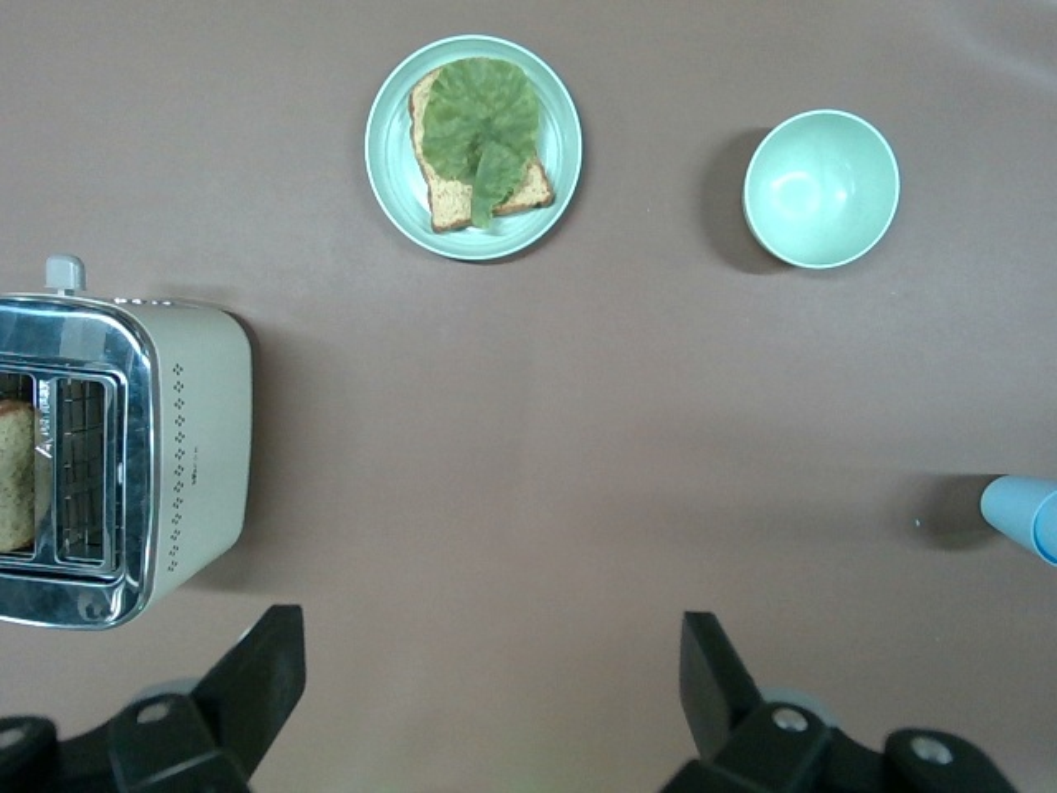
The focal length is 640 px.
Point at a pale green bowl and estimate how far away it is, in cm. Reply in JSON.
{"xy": [820, 199], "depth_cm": 59.5}
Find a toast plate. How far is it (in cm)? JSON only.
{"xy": [393, 174], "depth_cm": 59.6}
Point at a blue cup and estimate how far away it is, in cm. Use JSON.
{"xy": [1018, 504], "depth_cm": 58.6}
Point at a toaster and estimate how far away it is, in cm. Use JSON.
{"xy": [126, 395], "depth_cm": 45.7}
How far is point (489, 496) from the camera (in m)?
0.648
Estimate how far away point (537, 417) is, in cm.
63.7
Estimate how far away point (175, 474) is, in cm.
49.4
